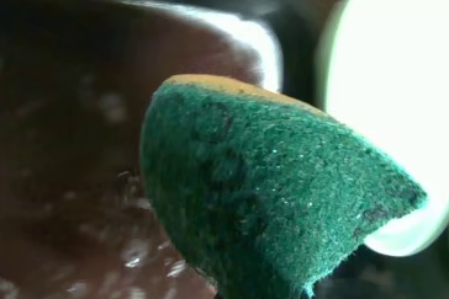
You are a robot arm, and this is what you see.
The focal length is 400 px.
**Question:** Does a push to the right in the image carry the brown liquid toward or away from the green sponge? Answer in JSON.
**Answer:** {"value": "toward"}

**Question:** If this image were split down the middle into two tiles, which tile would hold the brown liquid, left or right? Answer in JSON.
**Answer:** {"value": "left"}

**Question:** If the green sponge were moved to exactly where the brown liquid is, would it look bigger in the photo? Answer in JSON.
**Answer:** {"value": "no"}

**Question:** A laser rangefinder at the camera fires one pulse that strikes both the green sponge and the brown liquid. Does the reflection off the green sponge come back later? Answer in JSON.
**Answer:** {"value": "no"}

